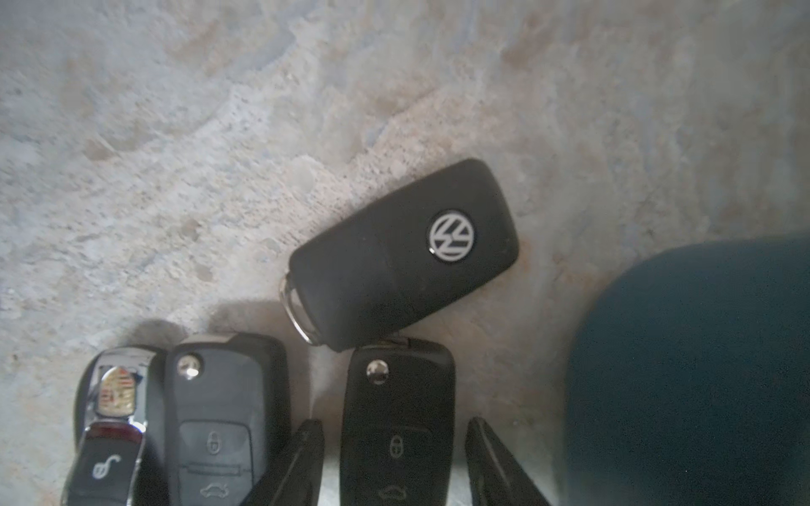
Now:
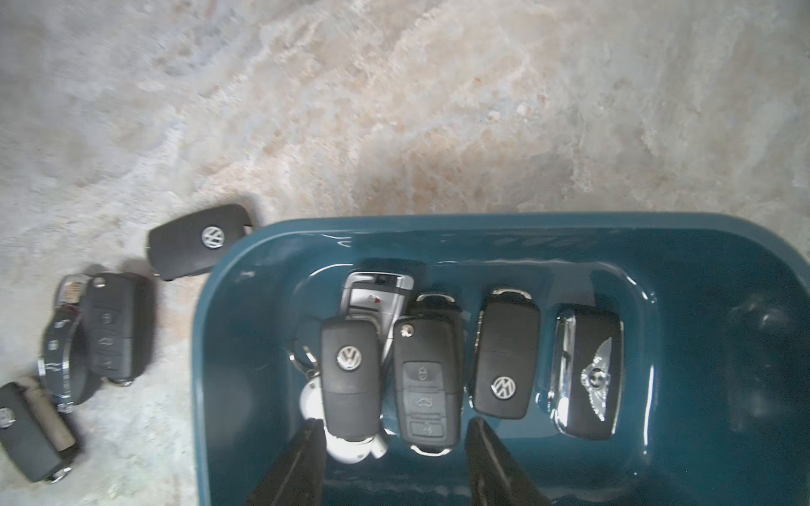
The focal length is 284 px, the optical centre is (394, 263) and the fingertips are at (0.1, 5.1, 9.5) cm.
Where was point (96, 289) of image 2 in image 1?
[183, 381]
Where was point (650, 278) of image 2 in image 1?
out of view
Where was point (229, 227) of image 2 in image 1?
[480, 212]
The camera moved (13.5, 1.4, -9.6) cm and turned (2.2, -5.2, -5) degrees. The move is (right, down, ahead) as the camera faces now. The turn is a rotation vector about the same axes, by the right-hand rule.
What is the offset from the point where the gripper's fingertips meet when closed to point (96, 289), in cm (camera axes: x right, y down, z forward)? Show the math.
Match in image 1: (183, 381)
Lens distortion: small
Without the rotation = (183, 381) rotated by (-2.2, 5.2, 5) degrees = (209, 369)
Parallax in x = 209 - 96 = 113 px
Pixels from centre = 209 - 394 = -185 px
Depth = (focal length * move right - pixels from centre * move ahead) / parallax = (284 * 13.5 - (-185) * (-9.6)) / 113 = (3834 - 1776) / 113 = 2058 / 113 = 18.2 cm
Right of the camera ≈ -19.2 cm
Down from the camera ≈ 1.5 cm
From the fingertips = (right, down, depth) - fingertips = (-19.2, 1.5, 18.2) - (0.1, 5.1, 9.5) = (-19.3, -3.6, 8.7) cm
Between the fingers? no
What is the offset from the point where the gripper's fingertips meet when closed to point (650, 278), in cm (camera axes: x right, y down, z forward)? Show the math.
Match in image 1: out of view, so can't triangulate
Depth ≈ 16.1 cm
Right of the camera = (x - centre x) * depth / focal length = (650 - 394) * 16.1 / 284 = 14.5 cm
Down from the camera = (y - centre y) * depth / focal length = (278 - 263) * 16.1 / 284 = 0.9 cm
From the fingertips = (right, down, depth) - fingertips = (14.5, 0.9, 16.1) - (0.1, 5.1, 9.5) = (14.4, -4.2, 6.6) cm
Between the fingers? no
